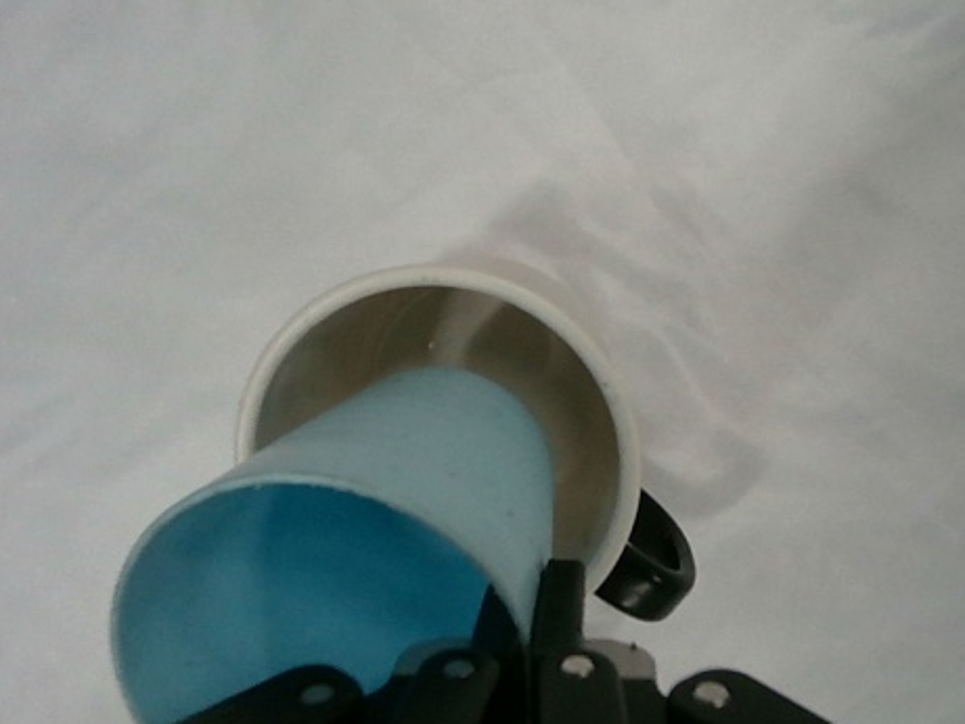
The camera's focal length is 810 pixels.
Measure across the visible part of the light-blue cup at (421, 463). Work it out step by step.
Real span: about 11.6 cm
Edges: (120, 579), (618, 388)
Apparent span = sqrt((618 - 120)^2 + (579 - 388)^2) = 533 px
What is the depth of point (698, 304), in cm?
26.7
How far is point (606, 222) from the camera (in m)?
0.27
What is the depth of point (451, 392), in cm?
18.9
